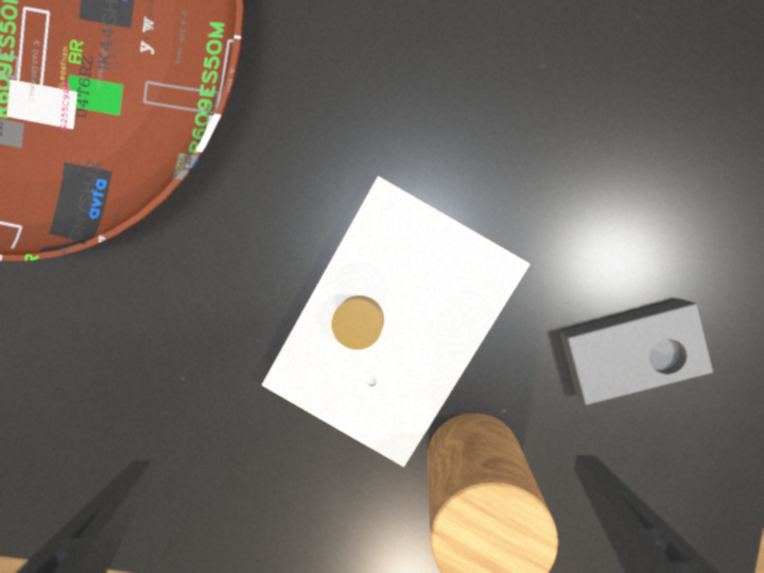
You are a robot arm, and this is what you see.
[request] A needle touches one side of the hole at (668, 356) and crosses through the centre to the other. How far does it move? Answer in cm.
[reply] 2 cm
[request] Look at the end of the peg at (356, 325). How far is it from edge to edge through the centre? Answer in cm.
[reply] 3 cm
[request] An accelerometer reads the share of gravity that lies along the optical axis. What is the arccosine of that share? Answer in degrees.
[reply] 8°
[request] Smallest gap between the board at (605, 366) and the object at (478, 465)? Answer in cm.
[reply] 4 cm
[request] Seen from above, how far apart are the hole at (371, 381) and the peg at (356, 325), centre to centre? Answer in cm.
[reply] 4 cm
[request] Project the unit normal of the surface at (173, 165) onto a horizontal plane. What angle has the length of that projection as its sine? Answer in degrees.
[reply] 22°
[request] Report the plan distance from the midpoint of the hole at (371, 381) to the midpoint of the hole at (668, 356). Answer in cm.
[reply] 16 cm
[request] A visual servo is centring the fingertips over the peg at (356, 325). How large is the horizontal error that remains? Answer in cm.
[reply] 2 cm
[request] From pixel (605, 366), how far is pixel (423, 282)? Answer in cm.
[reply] 11 cm
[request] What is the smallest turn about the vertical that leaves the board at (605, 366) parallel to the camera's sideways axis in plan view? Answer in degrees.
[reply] 17°
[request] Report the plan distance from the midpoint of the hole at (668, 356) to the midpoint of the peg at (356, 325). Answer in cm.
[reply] 16 cm
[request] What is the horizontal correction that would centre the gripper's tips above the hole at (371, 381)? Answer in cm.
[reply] 3 cm
